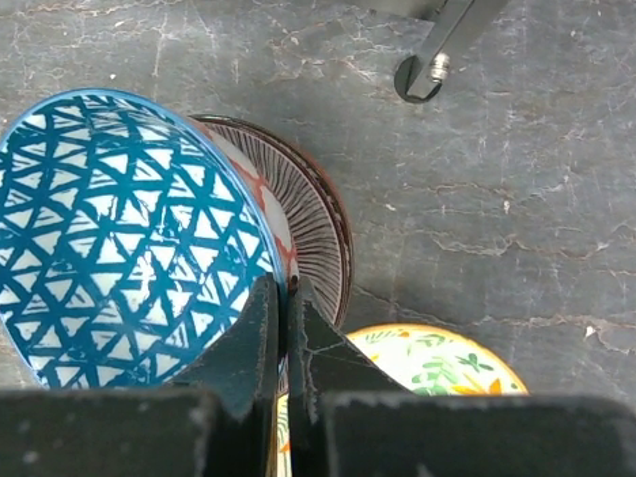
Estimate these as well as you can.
Estimate the distance from the camera to the surface at (551, 379).
[1] 614 millimetres
[2] 285 millimetres
[2]
Find the depth of the surface at (301, 16).
[1] 269 millimetres
[2] 556 millimetres
[1]
The surface at (182, 196): less than 100 millimetres from camera?
[1] No
[2] Yes
[1]
depth of the surface at (465, 178)
[1] 132 millimetres
[2] 276 millimetres
[2]
